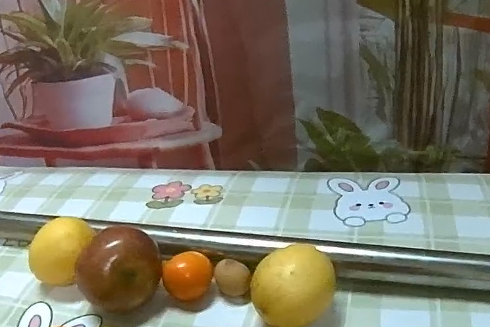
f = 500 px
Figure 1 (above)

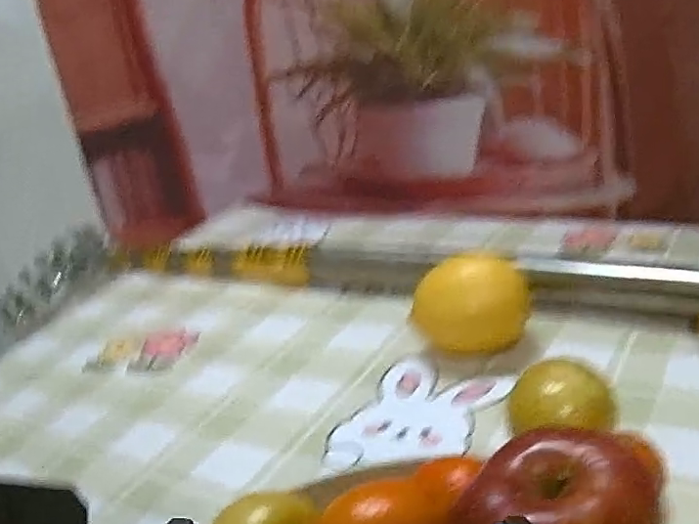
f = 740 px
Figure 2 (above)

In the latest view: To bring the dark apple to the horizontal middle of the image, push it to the left.
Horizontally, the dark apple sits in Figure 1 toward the left.
